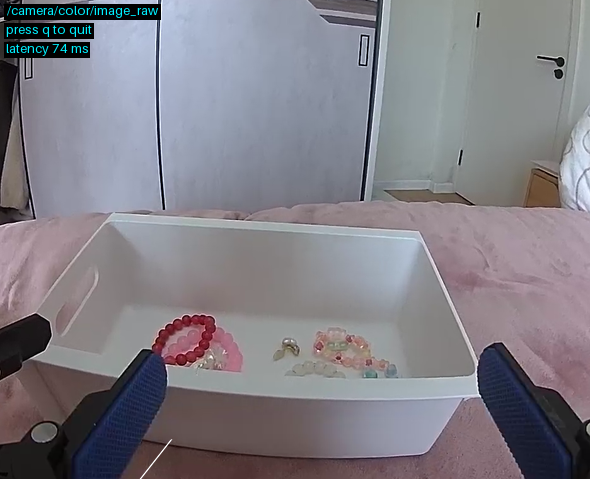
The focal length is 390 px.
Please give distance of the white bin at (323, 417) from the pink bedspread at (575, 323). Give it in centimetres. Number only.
38.8
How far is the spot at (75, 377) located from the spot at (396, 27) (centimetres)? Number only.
236.2
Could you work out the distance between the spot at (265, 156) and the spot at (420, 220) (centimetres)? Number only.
121.9
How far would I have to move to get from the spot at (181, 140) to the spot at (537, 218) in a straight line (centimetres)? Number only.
138.5
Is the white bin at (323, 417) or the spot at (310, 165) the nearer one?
white bin at (323, 417)
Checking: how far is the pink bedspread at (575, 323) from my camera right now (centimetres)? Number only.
39.3
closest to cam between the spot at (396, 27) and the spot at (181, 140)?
spot at (181, 140)
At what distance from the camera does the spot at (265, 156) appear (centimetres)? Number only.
168.7
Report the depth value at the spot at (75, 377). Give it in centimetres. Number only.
19.9
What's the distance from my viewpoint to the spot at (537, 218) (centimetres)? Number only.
64.1
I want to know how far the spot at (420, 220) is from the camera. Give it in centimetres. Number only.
56.0
